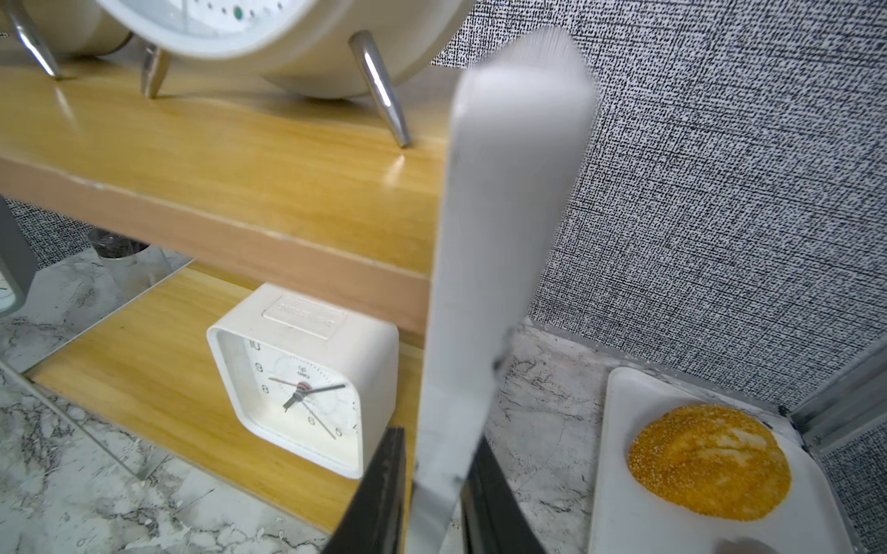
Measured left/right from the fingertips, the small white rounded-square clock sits 5.6 centimeters to the left.
